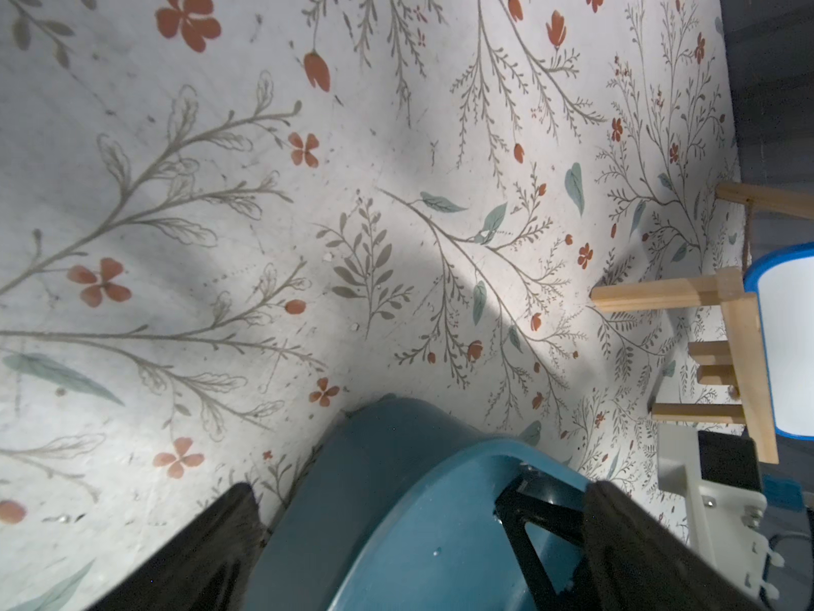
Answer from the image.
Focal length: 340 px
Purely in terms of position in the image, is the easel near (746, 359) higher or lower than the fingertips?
higher
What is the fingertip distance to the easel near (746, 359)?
231 mm
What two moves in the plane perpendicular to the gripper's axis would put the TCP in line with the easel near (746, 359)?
right 200 mm / down 33 mm
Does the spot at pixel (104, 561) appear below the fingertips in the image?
yes
